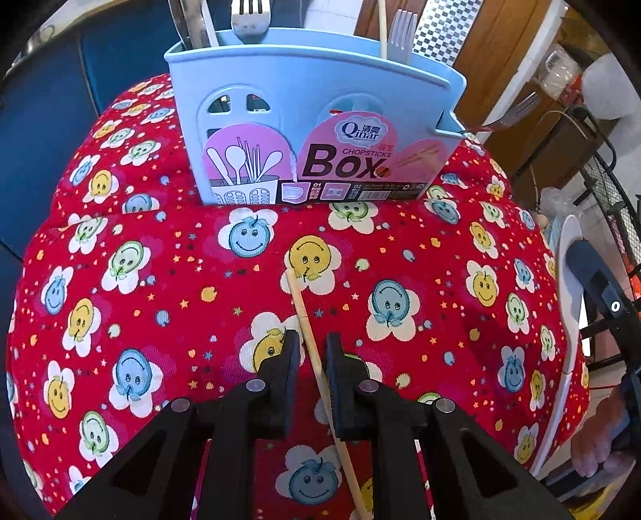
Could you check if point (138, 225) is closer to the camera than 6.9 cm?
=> No
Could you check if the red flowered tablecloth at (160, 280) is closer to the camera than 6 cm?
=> No
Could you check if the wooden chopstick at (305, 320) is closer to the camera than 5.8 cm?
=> No
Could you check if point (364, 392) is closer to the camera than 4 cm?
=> No
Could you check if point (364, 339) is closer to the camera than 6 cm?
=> No
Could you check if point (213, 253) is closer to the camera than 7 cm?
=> No
